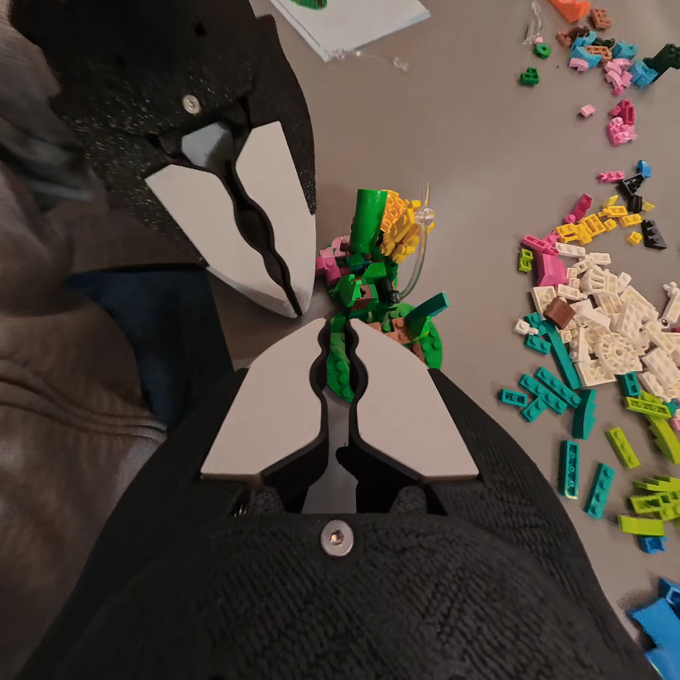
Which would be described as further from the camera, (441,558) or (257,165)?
(257,165)

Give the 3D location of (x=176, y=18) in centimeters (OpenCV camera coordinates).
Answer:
(-5.7, -11.2, 10.0)

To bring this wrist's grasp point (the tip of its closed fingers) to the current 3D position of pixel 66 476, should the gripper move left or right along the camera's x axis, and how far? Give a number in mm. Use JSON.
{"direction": "left", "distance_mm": 153}

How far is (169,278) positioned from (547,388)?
315 mm

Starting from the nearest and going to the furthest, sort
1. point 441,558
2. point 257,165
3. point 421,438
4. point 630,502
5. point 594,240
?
point 441,558 < point 421,438 < point 257,165 < point 630,502 < point 594,240

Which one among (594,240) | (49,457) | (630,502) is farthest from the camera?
(594,240)

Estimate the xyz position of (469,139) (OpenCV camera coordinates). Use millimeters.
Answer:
(107, -166, 236)

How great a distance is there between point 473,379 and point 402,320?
0.06 metres

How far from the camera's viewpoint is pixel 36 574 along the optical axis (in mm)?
142

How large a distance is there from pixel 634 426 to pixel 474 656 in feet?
0.76

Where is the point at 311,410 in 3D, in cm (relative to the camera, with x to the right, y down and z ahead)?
(-0.8, 2.0, 8.0)

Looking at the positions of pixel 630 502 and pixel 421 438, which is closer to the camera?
pixel 421 438

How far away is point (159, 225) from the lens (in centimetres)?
12.4

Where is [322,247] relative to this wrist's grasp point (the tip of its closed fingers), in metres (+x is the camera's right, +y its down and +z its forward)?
(-0.012, -0.056, 0.050)

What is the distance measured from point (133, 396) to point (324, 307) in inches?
6.62

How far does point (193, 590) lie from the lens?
0.144ft

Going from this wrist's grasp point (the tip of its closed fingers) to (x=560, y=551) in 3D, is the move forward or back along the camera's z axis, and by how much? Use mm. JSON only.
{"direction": "back", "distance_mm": 93}

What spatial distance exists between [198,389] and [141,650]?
0.25 m

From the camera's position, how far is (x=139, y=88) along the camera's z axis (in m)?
0.10

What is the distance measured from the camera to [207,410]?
0.08m

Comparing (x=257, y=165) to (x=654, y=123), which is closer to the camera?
(x=257, y=165)

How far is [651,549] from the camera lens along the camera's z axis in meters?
0.17

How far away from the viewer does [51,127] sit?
164 mm

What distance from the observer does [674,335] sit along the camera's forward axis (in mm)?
204

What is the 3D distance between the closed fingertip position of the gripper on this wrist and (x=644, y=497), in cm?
21.3

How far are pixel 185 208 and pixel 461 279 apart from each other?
172 millimetres

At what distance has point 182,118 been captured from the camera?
0.11 m
